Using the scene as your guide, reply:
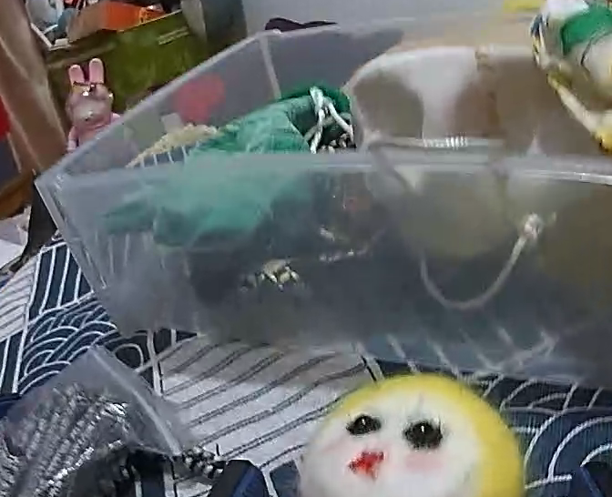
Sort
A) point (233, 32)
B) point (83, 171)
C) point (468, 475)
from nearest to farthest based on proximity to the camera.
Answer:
point (468, 475), point (83, 171), point (233, 32)

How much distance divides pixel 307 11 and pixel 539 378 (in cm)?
170.0

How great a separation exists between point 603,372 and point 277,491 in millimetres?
95

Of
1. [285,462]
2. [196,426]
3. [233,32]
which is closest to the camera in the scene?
[285,462]

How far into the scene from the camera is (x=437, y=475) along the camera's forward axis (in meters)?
0.10

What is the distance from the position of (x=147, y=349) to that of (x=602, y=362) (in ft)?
0.55

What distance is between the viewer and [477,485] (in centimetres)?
9.5

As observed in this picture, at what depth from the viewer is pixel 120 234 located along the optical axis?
0.19 metres

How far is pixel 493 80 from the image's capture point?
0.14 m

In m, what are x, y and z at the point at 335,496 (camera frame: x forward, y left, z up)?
(0.101, -0.005, -0.047)

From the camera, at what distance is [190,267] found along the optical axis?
18.6 centimetres

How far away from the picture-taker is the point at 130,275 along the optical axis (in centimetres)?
20.6

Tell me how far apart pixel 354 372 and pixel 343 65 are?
17.9 centimetres

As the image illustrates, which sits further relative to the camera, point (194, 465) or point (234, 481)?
point (194, 465)

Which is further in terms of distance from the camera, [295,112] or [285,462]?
[295,112]

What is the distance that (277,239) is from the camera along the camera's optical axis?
0.519ft

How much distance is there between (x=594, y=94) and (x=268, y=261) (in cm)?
10.1

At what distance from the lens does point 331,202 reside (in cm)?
14.0

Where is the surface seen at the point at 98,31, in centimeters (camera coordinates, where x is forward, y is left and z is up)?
(143.4, 59.8, 61.8)

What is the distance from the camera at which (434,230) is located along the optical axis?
0.432 feet

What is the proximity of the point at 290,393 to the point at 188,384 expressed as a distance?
1.66 inches

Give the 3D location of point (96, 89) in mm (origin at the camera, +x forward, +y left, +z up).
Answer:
(1031, 418, 319)
